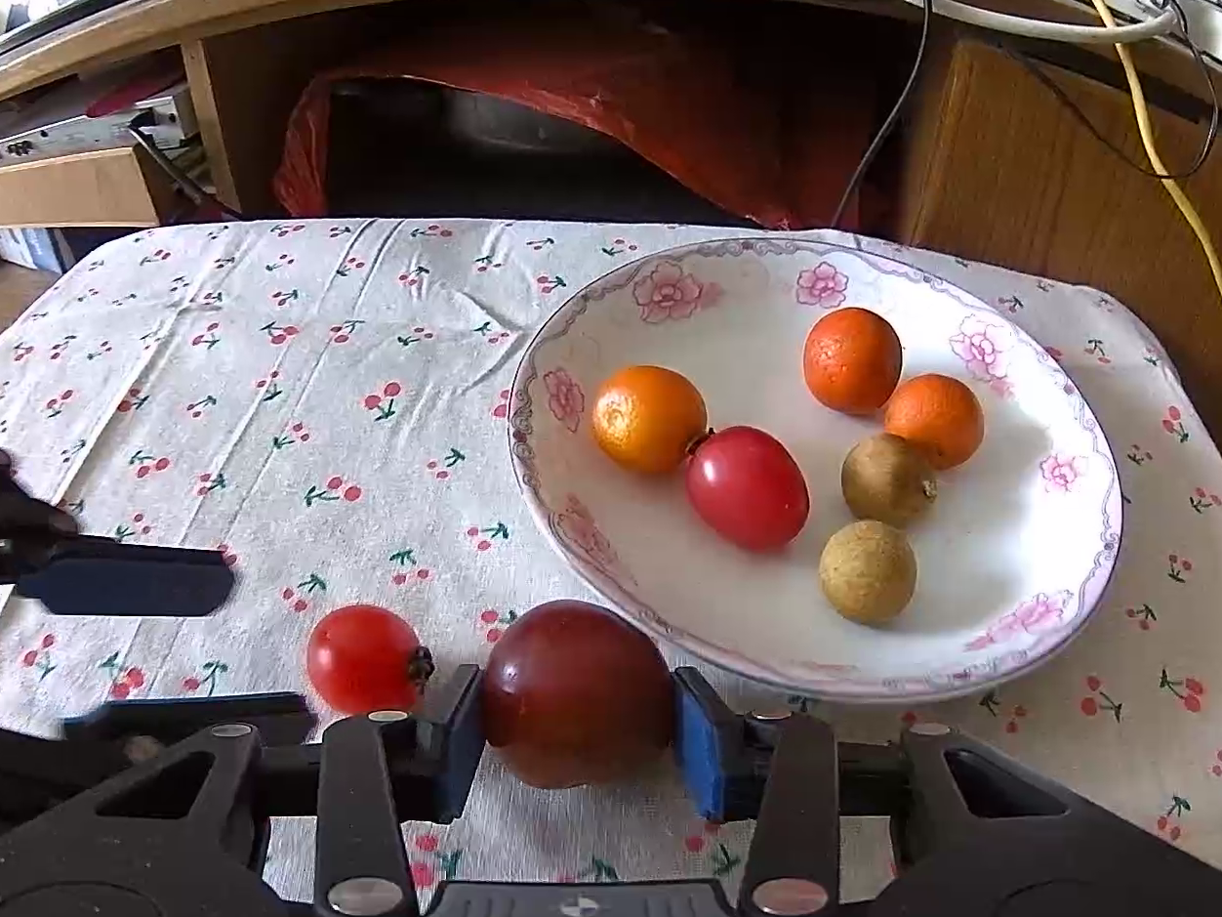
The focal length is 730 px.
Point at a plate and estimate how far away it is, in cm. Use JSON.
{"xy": [1067, 602], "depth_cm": 14.7}
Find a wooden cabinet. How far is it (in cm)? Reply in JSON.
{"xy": [1067, 162], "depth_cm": 23.8}
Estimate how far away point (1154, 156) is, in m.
0.20
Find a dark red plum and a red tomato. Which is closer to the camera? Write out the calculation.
Dark red plum: at (575, 690), depth ≈ 12.2 cm
Red tomato: at (747, 488), depth ≈ 17.9 cm
Depths: 12.2 < 17.9
Closer: dark red plum
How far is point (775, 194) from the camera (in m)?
0.37
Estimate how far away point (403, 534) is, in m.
0.21
